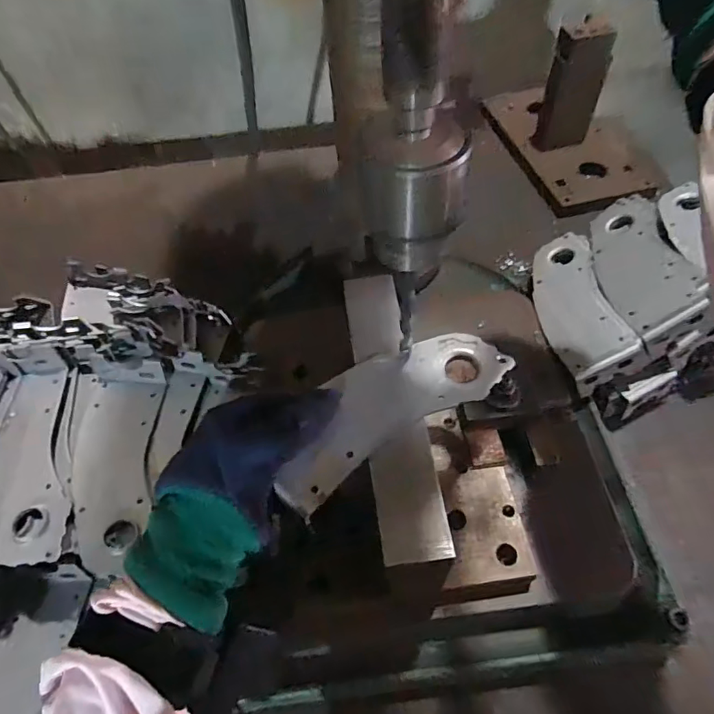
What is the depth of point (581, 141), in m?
0.66
